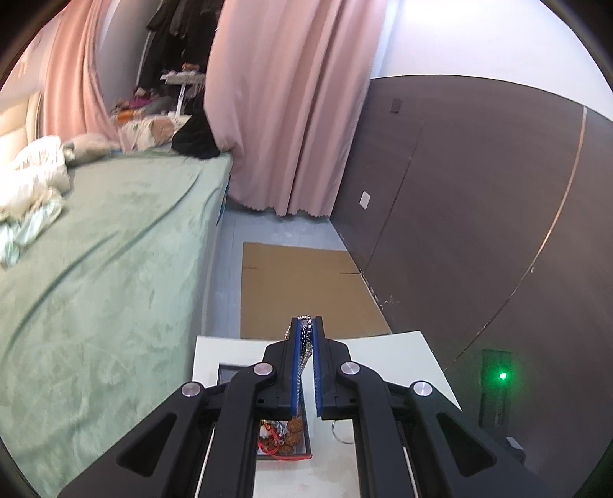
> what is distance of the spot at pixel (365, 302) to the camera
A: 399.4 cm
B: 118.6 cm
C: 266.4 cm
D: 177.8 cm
B
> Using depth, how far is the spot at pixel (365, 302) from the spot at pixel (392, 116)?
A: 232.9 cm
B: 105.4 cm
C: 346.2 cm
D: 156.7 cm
B
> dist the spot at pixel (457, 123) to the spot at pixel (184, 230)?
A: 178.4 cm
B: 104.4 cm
B
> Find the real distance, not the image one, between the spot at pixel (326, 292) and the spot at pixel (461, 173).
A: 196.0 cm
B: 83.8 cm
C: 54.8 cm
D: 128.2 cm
B
